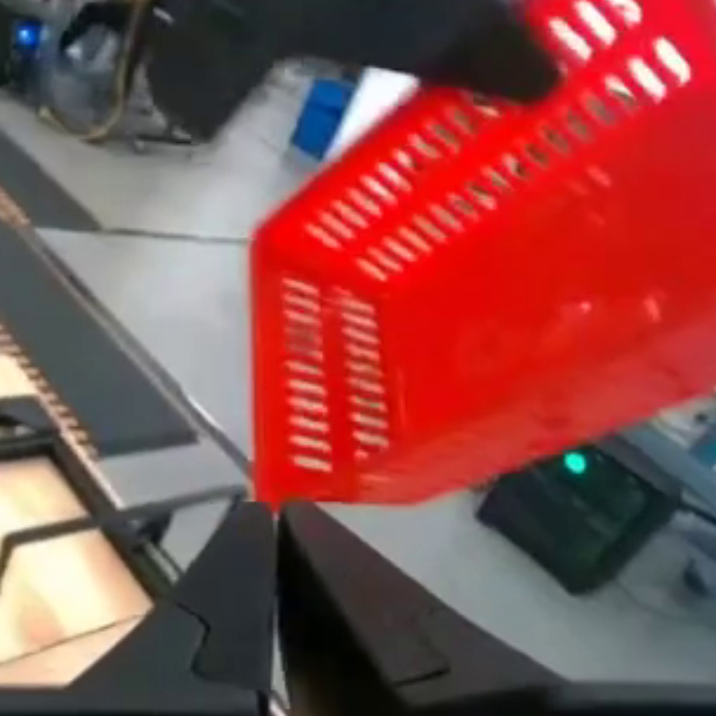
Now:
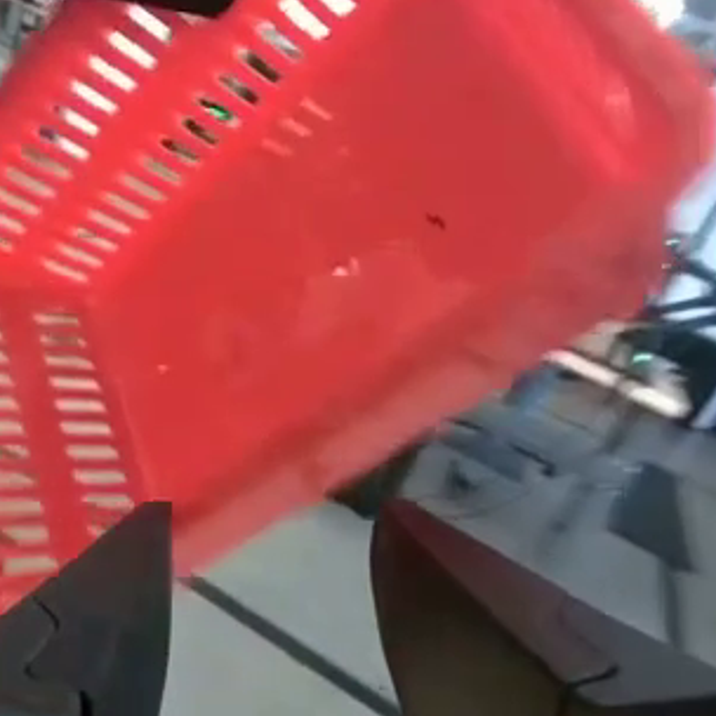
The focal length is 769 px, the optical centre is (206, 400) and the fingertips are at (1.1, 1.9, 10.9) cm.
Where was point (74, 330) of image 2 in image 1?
[369, 315]
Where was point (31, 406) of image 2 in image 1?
[330, 363]
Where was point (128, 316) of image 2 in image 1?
[414, 310]
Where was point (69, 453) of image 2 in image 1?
[351, 400]
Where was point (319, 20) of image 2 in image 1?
[609, 114]
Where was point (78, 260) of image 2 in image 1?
[385, 264]
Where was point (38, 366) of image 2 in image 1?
[340, 336]
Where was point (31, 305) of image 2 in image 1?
[343, 291]
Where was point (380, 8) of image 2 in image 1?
[658, 109]
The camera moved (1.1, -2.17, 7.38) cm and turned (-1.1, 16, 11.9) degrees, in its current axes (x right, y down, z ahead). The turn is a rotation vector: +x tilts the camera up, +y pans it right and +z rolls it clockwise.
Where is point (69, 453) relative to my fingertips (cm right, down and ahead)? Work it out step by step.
In image 1: (351, 400)
Lens distortion: small
Without the rotation = (351, 400) rotated by (1.1, -16, -11.9) degrees = (131, 378)
Parallax in y = 378 - 453 = -75 px
Pixels from centre = 378 - 400 = -22 px
Depth = (focal length * move down - pixels from centre * move ahead) / parallax = (769 * (-2.17) - (-22) * 7.38) / (-75) = (-1668.73 - (-162.36)) / (-75) = -1506.37 / (-75) = 20.1 cm
Right of the camera = (x - centre x) * depth / focal length = (69 - 206) * 20.1 / 769 = -3.6 cm
Down from the camera = (y - centre y) * depth / focal length = (453 - 400) * 20.1 / 769 = 1.4 cm
From the fingertips = (right, down, depth) - fingertips = (-3.6, 1.4, 20.1) - (1.1, 1.9, 10.9) = (-4.7, -0.5, 9.2) cm
Between the fingers? no
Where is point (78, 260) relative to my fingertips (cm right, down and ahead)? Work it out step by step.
In image 1: (385, 264)
Lens distortion: small
Without the rotation = (385, 264) rotated by (1.1, -16, -11.9) degrees = (136, 240)
Parallax in x = 136 - 78 = 58 px
Pixels from centre = 136 - 206 = -70 px
Depth = (focal length * move right - pixels from centre * move ahead) / parallax = (769 * 1.1 - (-70) * 7.38) / 58 = (845.9 - (-516.6)) / 58 = 1362.5 / 58 = 23.5 cm
Right of the camera = (x - centre x) * depth / focal length = (78 - 206) * 23.5 / 769 = -3.9 cm
Down from the camera = (y - centre y) * depth / focal length = (260 - 400) * 23.5 / 769 = -4.3 cm
From the fingertips = (right, down, depth) - fingertips = (-3.9, -4.3, 23.5) - (1.1, 1.9, 10.9) = (-5.0, -6.2, 12.6) cm
Between the fingers? no
